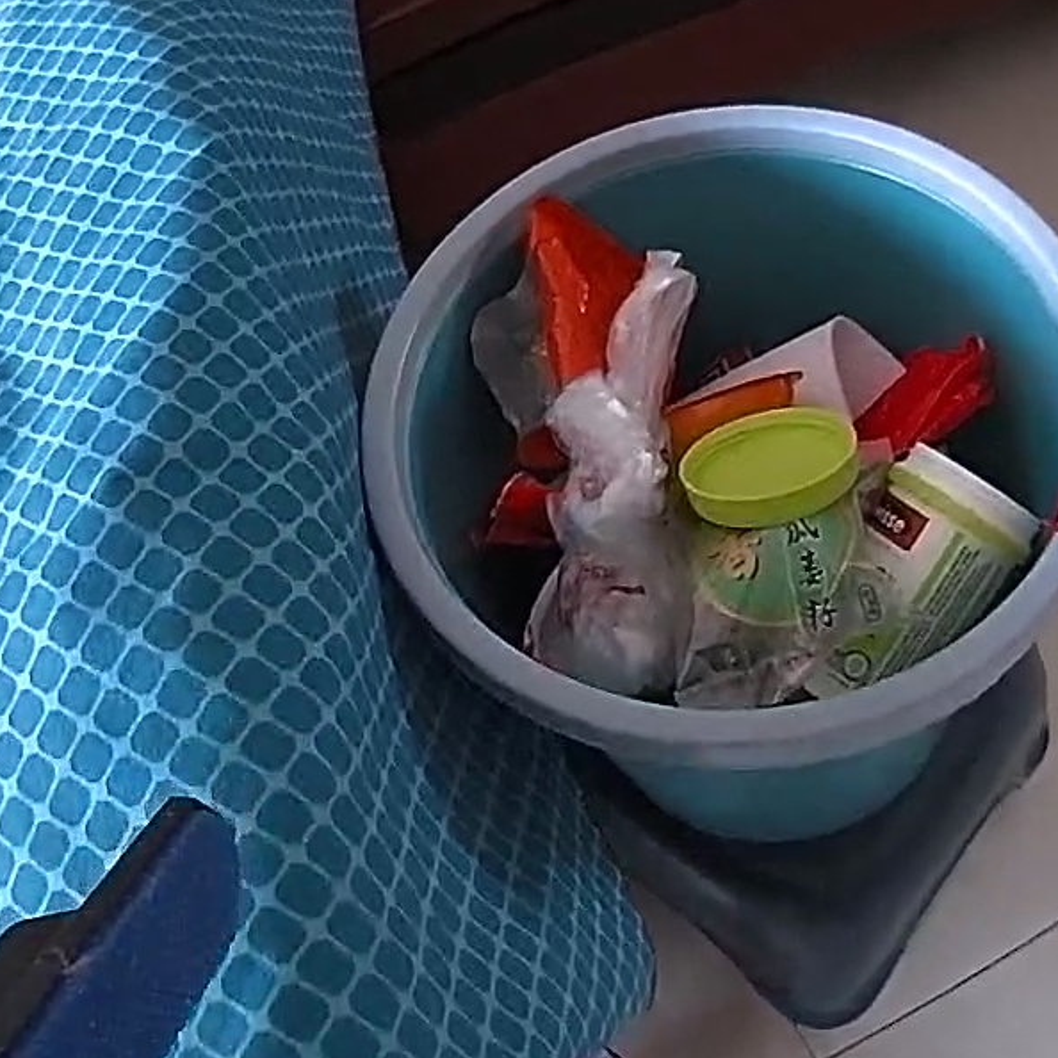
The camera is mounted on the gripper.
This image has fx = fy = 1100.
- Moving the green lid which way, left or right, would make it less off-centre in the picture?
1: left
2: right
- 1
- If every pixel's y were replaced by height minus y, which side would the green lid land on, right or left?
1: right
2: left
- 1
